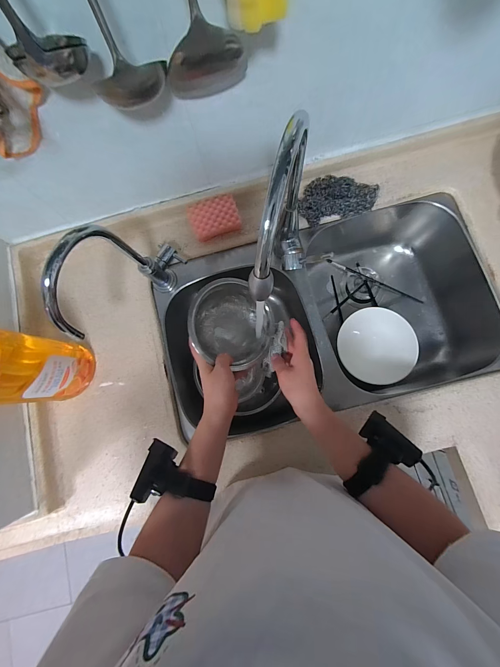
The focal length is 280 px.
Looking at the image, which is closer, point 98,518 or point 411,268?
point 98,518

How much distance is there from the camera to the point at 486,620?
175 mm

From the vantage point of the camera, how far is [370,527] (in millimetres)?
253

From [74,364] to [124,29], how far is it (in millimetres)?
467

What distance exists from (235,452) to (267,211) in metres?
0.429

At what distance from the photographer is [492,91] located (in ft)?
1.694

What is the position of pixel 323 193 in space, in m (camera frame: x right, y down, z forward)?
(0.151, -0.286, 0.564)

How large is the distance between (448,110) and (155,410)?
801mm

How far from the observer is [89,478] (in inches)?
20.23

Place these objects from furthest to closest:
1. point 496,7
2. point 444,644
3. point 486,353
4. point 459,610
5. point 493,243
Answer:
point 486,353 → point 493,243 → point 496,7 → point 459,610 → point 444,644

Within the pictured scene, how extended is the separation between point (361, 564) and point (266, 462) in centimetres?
31.8

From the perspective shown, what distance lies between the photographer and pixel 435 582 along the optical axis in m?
0.197

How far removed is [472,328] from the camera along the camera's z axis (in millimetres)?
680

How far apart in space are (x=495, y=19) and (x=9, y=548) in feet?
3.848

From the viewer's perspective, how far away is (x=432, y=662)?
140 millimetres

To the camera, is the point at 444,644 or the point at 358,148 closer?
the point at 444,644

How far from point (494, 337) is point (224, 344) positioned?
63.3 cm

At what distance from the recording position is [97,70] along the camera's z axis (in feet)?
1.105

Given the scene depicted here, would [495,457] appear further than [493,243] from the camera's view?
No

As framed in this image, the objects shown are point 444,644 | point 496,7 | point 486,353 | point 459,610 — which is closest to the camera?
point 444,644

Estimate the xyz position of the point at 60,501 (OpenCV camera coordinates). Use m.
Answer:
(-0.345, 0.305, 0.503)

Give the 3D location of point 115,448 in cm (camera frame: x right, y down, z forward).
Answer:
(-25.6, 21.9, 52.5)

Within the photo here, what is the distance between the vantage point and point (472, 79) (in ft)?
1.596
